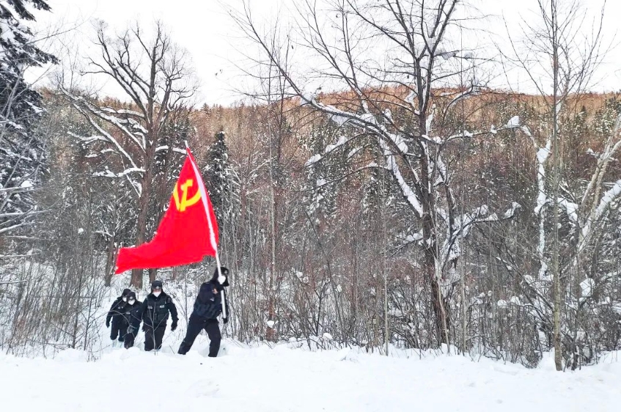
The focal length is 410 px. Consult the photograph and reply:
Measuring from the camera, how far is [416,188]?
8.43 metres

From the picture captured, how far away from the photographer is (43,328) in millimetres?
10008

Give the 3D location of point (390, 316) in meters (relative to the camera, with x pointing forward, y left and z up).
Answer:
(8.98, -1.74, -2.40)

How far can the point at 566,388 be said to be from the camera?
15.1ft

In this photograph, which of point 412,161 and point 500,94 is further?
point 412,161

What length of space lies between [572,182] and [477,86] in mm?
2675

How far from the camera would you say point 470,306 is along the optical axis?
7898mm

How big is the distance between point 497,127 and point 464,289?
3.17 m

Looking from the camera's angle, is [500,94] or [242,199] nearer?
[500,94]

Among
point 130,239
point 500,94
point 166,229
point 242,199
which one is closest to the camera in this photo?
point 166,229

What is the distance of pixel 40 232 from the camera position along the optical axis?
13.5 meters

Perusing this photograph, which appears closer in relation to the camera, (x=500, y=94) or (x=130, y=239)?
(x=500, y=94)

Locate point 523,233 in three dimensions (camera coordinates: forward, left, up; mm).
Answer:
(6535, -3364, -435)

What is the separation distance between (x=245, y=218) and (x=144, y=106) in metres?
8.45

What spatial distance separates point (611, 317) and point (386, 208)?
4.70 metres

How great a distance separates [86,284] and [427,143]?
934cm

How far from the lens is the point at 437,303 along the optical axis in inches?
312

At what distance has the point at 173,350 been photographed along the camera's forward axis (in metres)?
8.48

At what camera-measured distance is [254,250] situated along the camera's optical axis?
476 inches

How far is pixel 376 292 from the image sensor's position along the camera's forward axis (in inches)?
344

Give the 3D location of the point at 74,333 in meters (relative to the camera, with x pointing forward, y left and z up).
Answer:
(9.35, 5.35, -2.90)

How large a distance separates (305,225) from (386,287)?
25.8ft

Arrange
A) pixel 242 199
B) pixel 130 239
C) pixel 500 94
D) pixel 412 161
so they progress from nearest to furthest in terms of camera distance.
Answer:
pixel 500 94, pixel 412 161, pixel 242 199, pixel 130 239
